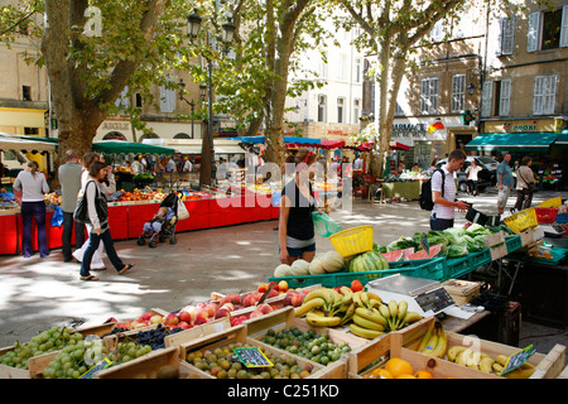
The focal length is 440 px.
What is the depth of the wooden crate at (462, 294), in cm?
378.7
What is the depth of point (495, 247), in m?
4.609
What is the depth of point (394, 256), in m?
4.359
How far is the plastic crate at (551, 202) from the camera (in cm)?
697.3
